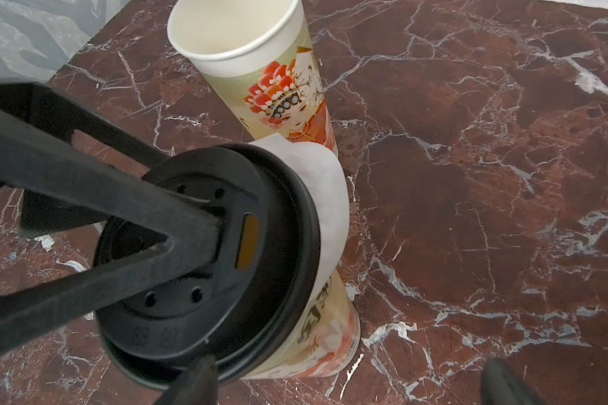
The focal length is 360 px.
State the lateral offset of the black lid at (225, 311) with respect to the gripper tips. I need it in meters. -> left 0.039m
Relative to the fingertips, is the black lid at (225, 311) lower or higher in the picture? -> higher
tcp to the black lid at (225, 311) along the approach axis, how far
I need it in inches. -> roughly 0.8in
